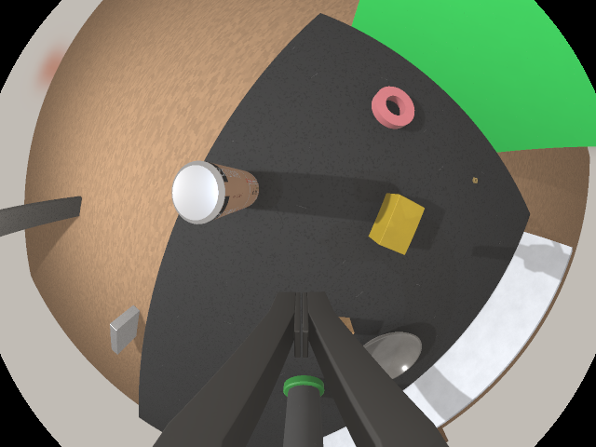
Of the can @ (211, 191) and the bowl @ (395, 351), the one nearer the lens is the can.
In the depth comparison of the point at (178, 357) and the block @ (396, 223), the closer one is the block @ (396, 223).
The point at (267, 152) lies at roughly 0.27 meters from the camera.
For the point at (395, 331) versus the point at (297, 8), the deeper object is the point at (297, 8).
